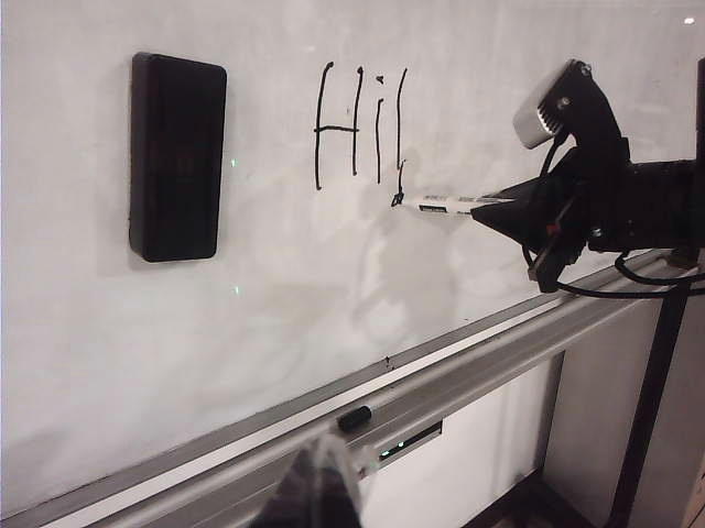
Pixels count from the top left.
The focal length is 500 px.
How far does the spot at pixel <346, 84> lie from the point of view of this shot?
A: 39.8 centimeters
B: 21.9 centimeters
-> A
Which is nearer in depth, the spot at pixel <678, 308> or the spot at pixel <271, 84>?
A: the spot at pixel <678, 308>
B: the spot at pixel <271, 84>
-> B
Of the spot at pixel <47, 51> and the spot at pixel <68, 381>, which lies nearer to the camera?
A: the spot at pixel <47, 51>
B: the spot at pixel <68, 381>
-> A
